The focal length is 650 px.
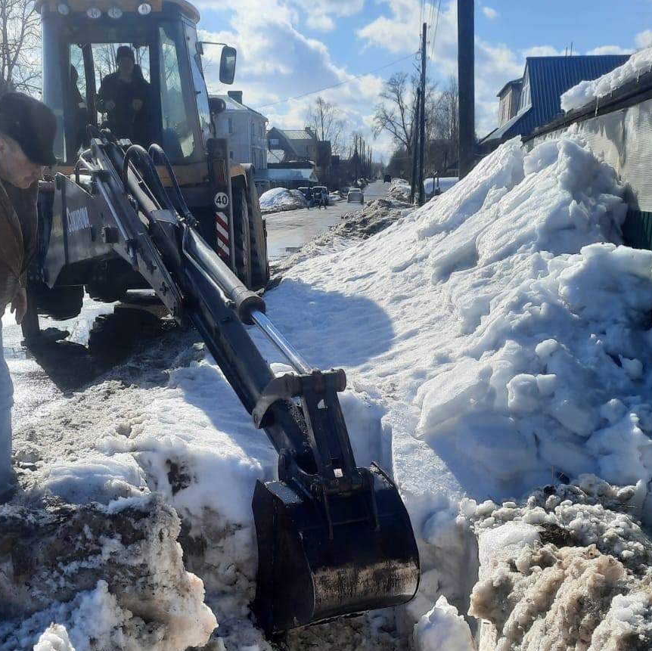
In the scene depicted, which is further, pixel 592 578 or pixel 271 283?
pixel 271 283

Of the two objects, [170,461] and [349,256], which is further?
[349,256]

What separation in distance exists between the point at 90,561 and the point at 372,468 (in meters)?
1.19

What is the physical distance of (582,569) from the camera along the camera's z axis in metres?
2.36

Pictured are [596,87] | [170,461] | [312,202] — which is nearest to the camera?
[170,461]

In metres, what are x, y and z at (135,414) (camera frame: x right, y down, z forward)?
(-1.23, 0.57, 4.15)

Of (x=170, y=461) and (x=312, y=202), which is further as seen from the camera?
(x=312, y=202)

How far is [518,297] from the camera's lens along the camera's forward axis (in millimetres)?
4634

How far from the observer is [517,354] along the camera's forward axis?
416 centimetres

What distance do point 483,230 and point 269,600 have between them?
4.49m

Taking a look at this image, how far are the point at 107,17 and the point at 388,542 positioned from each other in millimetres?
7284

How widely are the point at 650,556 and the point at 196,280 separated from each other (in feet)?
8.86

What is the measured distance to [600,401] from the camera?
12.5 ft

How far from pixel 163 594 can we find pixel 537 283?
3.41m

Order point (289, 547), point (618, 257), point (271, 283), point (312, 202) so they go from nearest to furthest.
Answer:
point (289, 547) → point (618, 257) → point (271, 283) → point (312, 202)

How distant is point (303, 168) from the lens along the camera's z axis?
73.9 metres

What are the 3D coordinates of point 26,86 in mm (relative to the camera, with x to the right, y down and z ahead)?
(-12870, -10283, 27676)

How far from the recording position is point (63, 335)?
813 cm

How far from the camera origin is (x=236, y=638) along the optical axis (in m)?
2.91

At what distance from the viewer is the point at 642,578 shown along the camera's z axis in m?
2.39

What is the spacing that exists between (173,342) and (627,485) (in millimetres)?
4923

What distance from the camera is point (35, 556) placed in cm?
230

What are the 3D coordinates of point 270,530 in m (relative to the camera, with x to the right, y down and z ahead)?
(-0.24, 0.89, 2.81)
